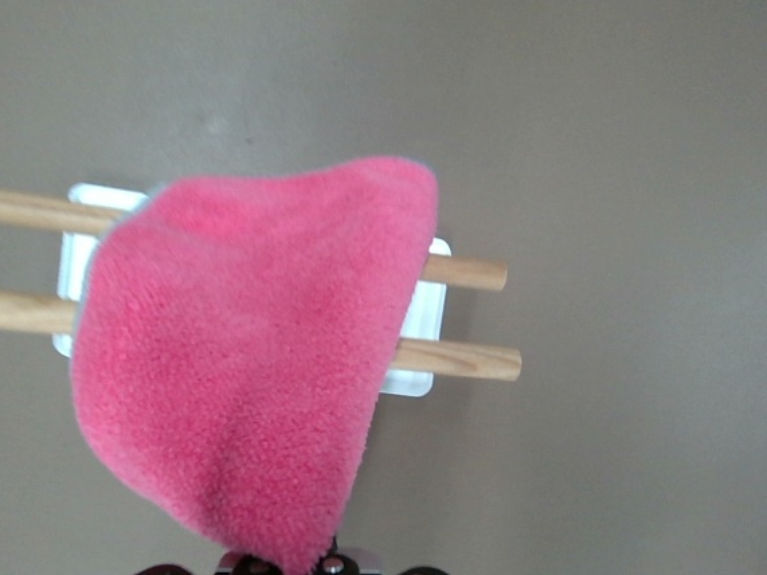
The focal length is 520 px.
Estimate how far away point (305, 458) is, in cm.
14.0
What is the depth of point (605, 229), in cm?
36.4
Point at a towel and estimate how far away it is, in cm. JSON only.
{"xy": [243, 364], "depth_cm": 16.1}
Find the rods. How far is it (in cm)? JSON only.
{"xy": [466, 274], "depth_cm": 24.9}
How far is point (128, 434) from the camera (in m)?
0.145
